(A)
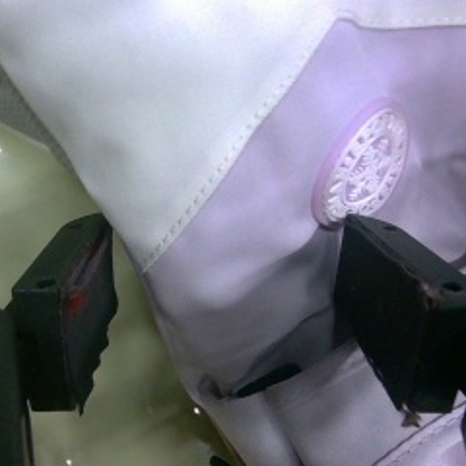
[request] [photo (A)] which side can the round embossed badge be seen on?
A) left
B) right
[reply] B) right
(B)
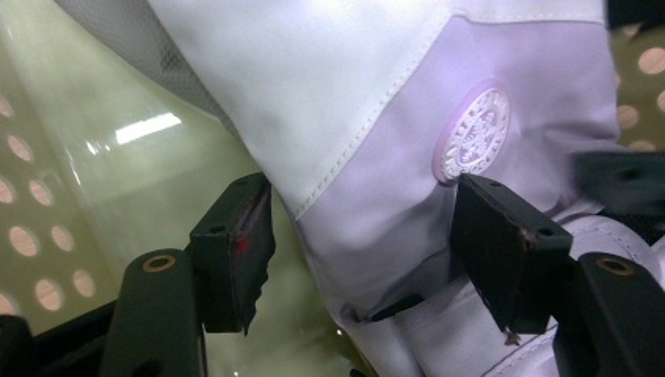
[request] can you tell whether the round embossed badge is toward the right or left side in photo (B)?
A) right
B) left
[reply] A) right
